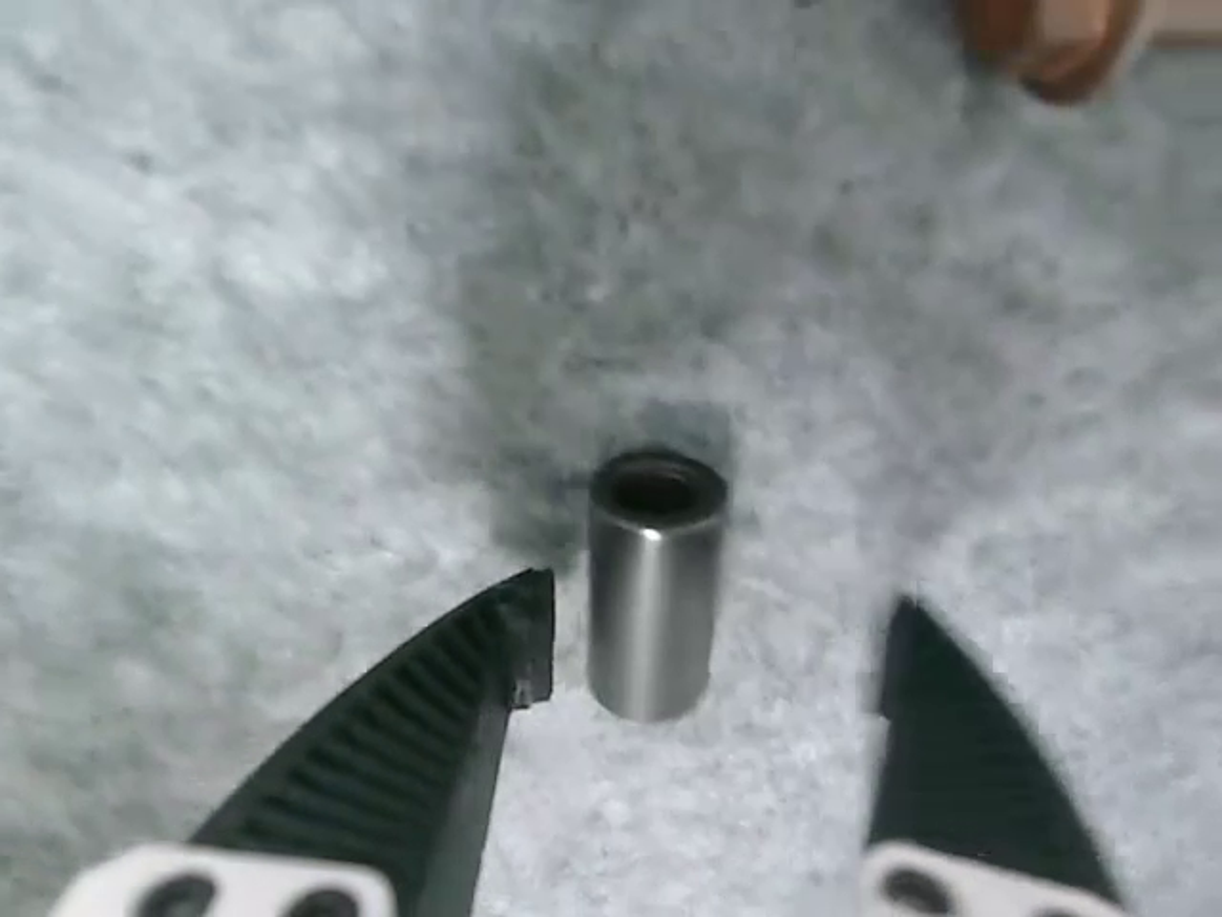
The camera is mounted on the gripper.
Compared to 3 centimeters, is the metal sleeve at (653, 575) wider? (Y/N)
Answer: N.
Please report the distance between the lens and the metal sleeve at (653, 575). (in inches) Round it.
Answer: 4 inches.
